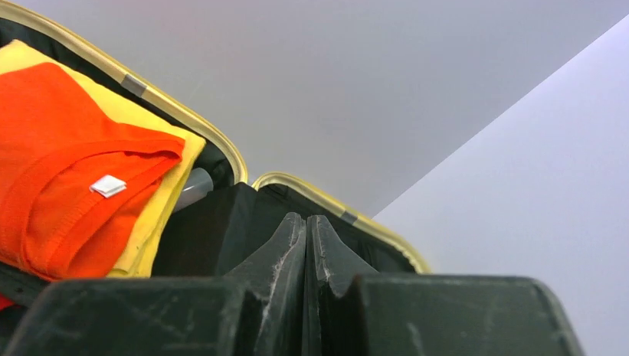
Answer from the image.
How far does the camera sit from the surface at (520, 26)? 0.578 m
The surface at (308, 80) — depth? 0.601 m
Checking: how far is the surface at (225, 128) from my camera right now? 0.643 m
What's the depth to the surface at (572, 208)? 0.513 m
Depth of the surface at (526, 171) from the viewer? 0.595 m
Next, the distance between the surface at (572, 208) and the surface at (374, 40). 0.414 m
